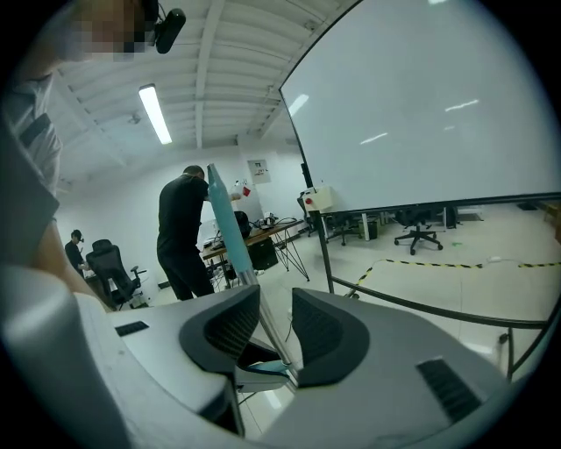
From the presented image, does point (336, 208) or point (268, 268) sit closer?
point (336, 208)

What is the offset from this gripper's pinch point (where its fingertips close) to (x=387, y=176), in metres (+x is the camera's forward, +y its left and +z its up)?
(0.271, -0.400, 0.217)

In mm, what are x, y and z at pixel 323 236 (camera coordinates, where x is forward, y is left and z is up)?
(769, -284, -82)

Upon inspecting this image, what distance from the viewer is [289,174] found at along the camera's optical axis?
10.827 ft

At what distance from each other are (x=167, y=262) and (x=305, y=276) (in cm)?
133.7

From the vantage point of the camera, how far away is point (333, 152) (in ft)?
1.744

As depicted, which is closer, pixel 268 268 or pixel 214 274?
pixel 268 268

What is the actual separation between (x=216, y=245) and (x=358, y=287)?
1.092m

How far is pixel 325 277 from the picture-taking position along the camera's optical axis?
142.3 centimetres

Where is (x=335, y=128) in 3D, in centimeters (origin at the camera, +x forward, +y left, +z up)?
(47.6, -25.4, 41.0)

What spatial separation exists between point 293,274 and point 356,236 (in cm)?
146.4

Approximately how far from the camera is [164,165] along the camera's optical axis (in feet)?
6.850

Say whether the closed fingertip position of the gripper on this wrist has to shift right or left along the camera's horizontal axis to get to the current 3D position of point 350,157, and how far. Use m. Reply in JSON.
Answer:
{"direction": "right", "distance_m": 0.311}

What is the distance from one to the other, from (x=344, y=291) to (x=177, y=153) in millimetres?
3647

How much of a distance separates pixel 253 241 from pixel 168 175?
8.168ft

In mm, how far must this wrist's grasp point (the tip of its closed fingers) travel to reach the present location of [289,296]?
1395

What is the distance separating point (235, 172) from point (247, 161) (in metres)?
0.373

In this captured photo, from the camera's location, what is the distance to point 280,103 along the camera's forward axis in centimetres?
197.0

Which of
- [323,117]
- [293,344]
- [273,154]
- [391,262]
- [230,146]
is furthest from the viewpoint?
[273,154]

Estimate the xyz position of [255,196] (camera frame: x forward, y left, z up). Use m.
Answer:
(2.527, 0.416, 0.503)

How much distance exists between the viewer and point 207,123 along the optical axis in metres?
1.989

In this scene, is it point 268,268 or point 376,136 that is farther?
point 268,268

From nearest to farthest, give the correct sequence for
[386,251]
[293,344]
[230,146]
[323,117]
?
[323,117], [293,344], [386,251], [230,146]

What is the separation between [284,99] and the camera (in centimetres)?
63.9

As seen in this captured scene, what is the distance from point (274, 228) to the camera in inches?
49.54

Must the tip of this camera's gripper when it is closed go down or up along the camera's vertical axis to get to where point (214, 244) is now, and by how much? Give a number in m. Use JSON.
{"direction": "down", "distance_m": 0.161}

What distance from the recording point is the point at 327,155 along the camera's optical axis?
56.5cm
